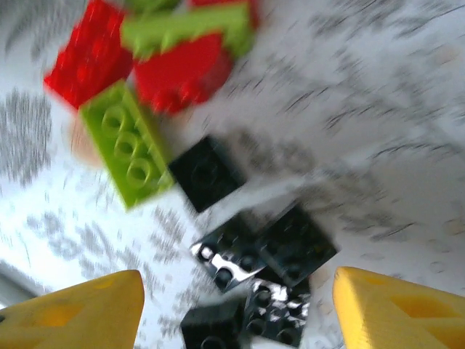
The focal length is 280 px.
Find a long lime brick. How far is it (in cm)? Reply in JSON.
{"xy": [129, 143], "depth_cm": 15.9}
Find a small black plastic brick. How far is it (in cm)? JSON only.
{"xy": [205, 172], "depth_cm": 14.8}
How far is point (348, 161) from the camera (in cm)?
15.5
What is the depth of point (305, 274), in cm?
14.1
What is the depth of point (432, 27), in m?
0.144
